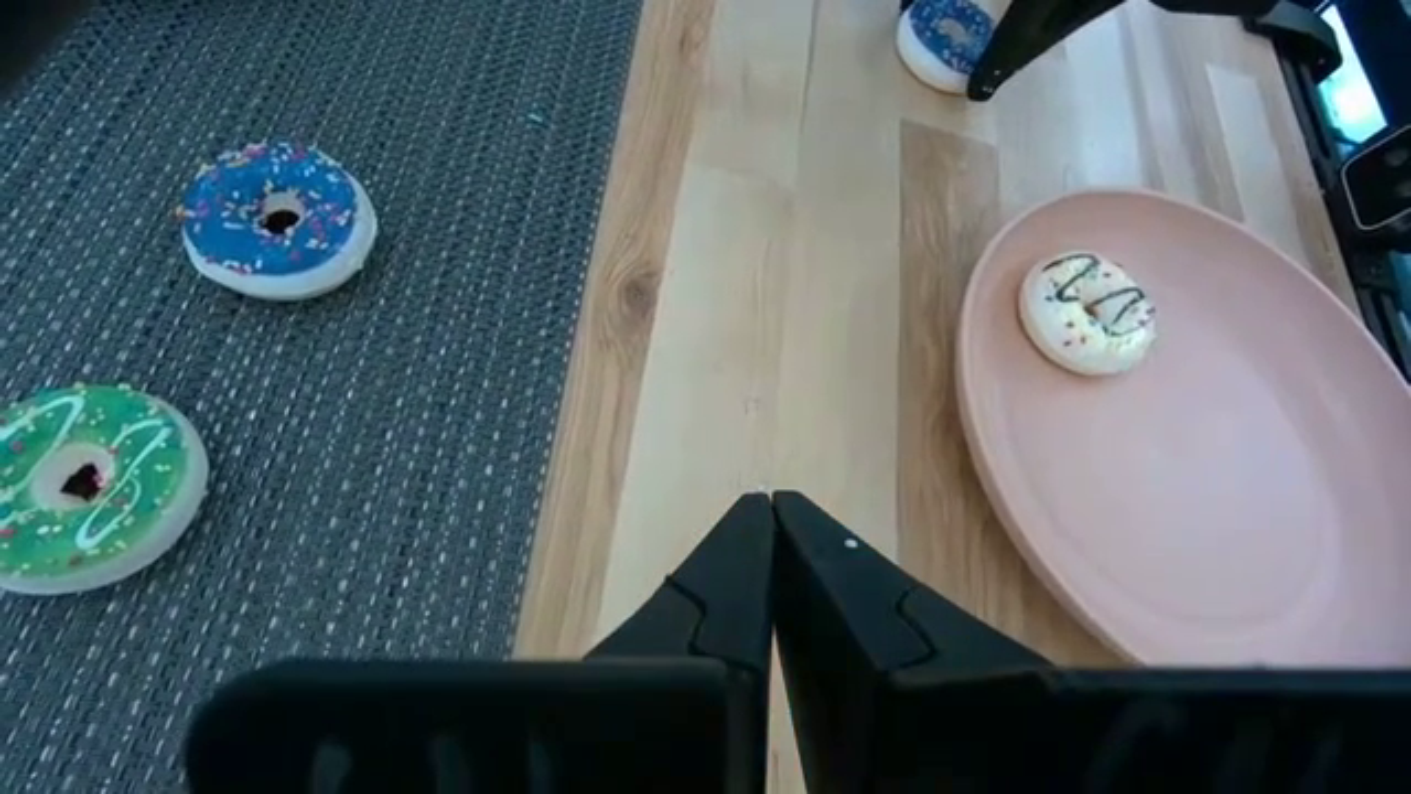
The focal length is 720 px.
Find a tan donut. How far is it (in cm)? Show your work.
Location: (1096, 312)
Edges: (1037, 266), (1133, 363)
Apparent span = √((1133 − 1037)² + (363 − 266)²) = 136 px
Actual span ≈ 5.1 cm
Distance = focal length × actual span ÷ apparent span = 720 × 5.1 ÷ 136 = 27.0 cm
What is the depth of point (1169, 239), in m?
0.30
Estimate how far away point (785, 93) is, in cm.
30.4
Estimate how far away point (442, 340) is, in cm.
22.1
